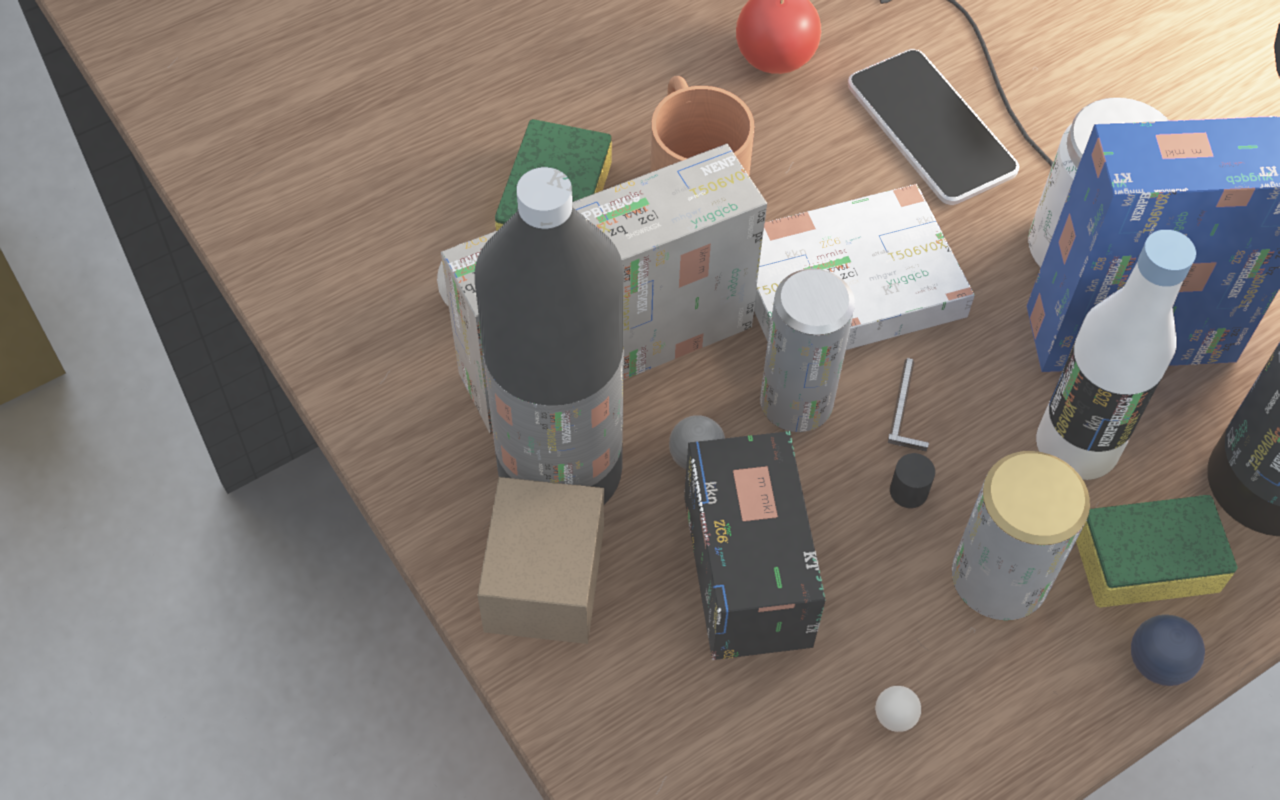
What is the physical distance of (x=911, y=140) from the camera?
1324 millimetres

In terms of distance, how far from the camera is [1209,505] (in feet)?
3.679

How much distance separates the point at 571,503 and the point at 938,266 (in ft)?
1.133

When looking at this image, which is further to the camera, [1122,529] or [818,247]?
[818,247]

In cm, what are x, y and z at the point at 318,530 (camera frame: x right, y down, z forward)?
(-42.5, 17.3, 219.5)

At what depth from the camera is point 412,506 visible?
115.5 centimetres

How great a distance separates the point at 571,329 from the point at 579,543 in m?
0.181

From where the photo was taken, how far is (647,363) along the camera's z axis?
1.208 meters

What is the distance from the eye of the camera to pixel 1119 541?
1106mm

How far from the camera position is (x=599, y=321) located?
0.961 m

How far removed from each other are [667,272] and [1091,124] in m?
0.324

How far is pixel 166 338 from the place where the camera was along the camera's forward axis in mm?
1905

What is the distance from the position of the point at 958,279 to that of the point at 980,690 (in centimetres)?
31.2

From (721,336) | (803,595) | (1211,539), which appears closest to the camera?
(803,595)

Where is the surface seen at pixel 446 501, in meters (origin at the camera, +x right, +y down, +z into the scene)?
(-0.135, 0.071, 1.158)

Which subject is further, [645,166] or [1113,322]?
[645,166]

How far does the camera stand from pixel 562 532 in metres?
1.079

